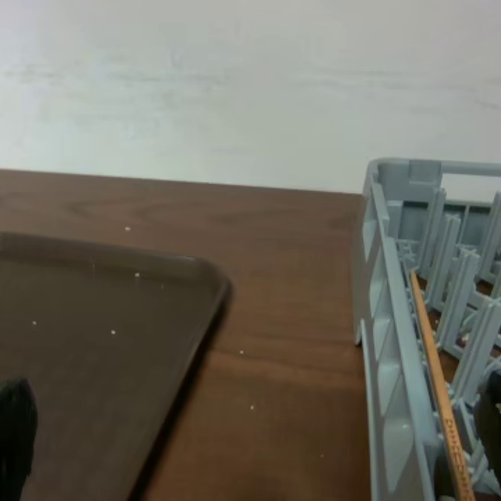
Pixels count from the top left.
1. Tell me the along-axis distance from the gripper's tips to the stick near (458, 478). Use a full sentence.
For the fingertips to be even with the stick near (458, 478), the arm must advance 1.3 inches.
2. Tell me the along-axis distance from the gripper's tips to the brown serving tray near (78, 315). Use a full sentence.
For the fingertips to be even with the brown serving tray near (78, 315), the arm must advance 9.9 inches.
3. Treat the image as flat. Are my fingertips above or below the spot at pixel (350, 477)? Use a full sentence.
The fingertips appear above the spot at pixel (350, 477) in the image.
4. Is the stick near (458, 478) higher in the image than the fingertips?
No.
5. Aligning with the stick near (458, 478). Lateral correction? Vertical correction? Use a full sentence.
In the wrist camera view, aligning the jaws with the stick near (458, 478) takes a move of 2.7 inches right and 2.3 inches down.
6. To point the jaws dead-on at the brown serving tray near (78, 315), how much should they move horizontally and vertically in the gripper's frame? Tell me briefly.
You'd move 5.8 inches left and 5.5 inches down.
